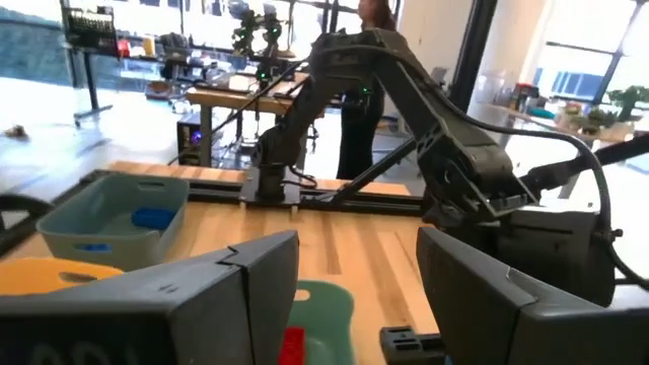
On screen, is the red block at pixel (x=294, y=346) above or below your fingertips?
Below.
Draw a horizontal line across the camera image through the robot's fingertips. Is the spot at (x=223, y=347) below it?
Yes.
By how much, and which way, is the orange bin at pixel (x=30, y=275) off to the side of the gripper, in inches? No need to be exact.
Left by 13 in.
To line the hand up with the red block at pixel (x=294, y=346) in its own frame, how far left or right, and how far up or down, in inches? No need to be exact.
Left by 2 in / down by 9 in.
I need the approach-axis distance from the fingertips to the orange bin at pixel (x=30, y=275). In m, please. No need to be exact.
0.20 m.
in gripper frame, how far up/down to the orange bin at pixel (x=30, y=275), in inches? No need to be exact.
Down by 6 in.
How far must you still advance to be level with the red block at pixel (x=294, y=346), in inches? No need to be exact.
7 in.
